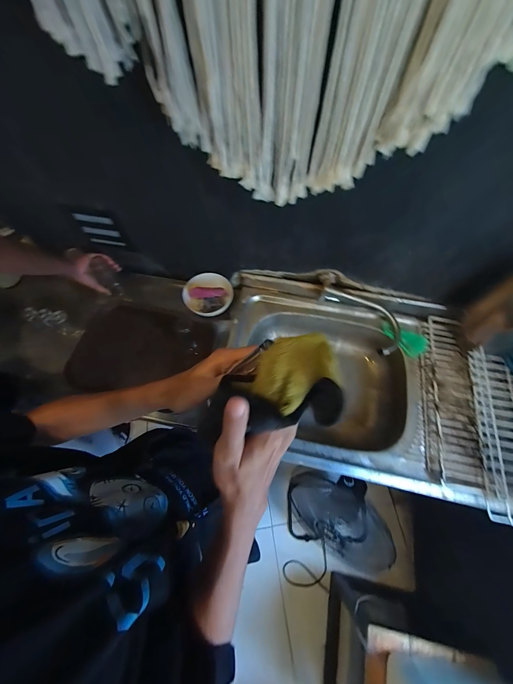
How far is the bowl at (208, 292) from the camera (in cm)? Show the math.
Endpoints: (181, 295), (234, 295)
Physical span ~ 16.4 cm
Apparent span = 234 - 181 = 53 px
Focal length ~ 260 px
Depth = focal length * physical span / apparent span = 260 * 16.4 / 53 = 80.5 cm
